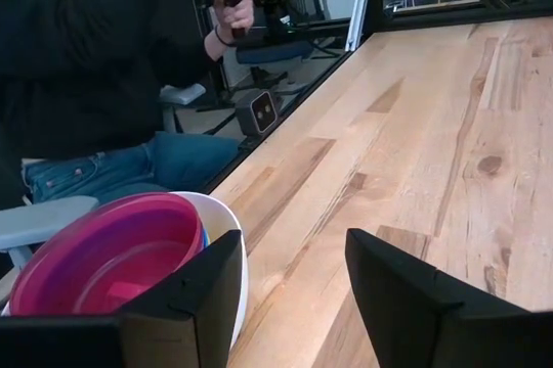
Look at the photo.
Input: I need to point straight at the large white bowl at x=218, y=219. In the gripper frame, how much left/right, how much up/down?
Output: 48 millimeters to the left, 58 millimeters down.
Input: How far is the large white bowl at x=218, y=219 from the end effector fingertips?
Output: Roughly 153 millimeters.
